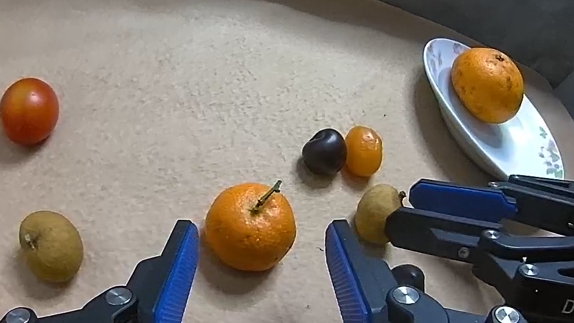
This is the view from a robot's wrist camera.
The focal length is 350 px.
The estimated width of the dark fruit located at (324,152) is 25 millimeters.
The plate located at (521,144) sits 276 millimeters from the camera.
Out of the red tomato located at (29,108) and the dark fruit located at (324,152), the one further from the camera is the dark fruit.
